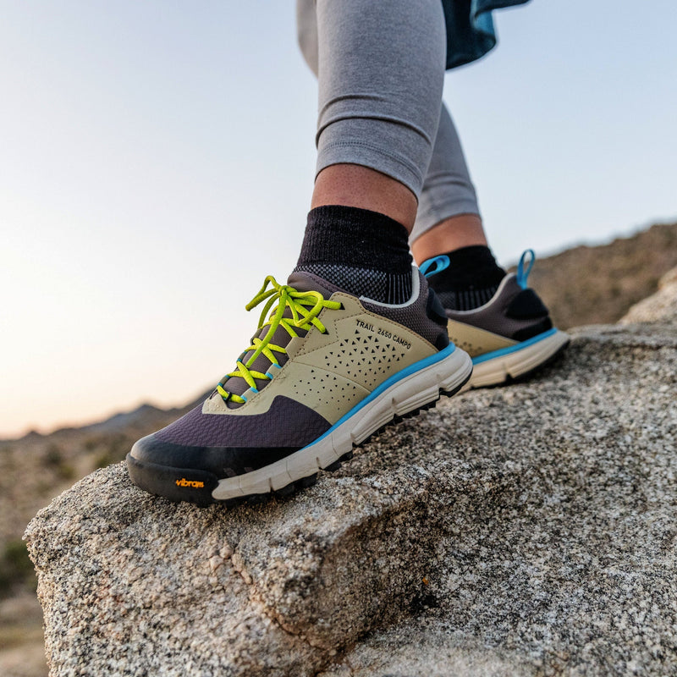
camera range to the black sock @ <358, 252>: 21.0 inches
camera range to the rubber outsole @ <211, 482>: 18.2 inches
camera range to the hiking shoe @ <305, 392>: 20.0 inches
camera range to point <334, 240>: 20.9 inches
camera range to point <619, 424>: 24.3 inches
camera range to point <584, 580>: 18.9 inches
